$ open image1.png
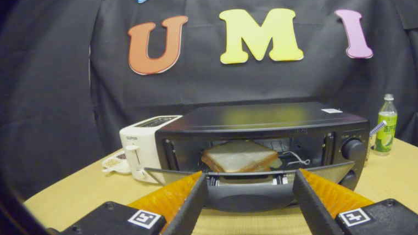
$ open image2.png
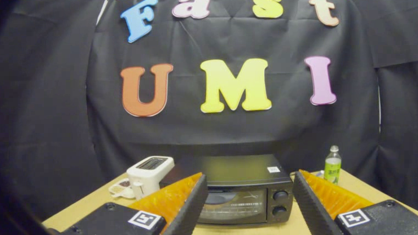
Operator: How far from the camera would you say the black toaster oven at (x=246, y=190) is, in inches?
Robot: Roughly 14.8 in from the viewpoint.
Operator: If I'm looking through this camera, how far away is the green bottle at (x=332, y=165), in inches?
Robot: Looks like 19.2 in.
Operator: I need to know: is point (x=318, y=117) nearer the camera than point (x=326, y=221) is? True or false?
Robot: false
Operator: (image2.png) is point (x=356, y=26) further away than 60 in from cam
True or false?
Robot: false
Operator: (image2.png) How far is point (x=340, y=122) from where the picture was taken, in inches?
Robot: The depth is 31.4 in.
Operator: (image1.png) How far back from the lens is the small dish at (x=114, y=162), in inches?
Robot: 20.5 in.
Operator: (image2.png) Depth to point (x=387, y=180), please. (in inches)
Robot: Roughly 24.2 in from the viewpoint.
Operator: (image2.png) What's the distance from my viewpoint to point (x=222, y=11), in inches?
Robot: Around 36.6 in.
